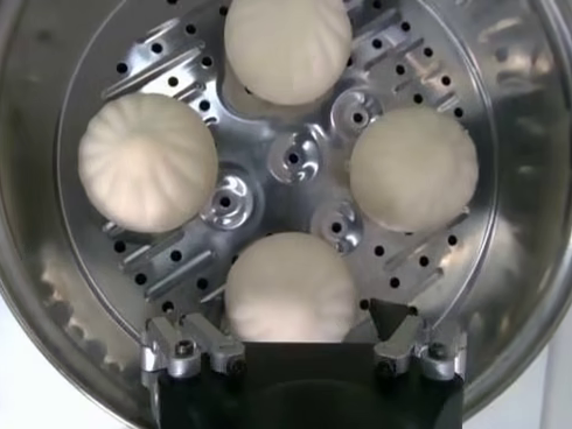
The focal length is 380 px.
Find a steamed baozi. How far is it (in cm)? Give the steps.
Location: (290, 287)
Endpoints: (228, 287), (355, 287)
Apparent span = 355 - 228 = 127 px
Physical span ≈ 7.8 cm
Depth = focal length × physical span / apparent span = 380 × 7.8 / 127 = 23.3 cm
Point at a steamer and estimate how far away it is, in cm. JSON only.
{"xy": [32, 292], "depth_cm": 16.0}
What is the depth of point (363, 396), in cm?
13.3
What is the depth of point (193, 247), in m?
0.234
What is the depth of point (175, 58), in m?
0.239
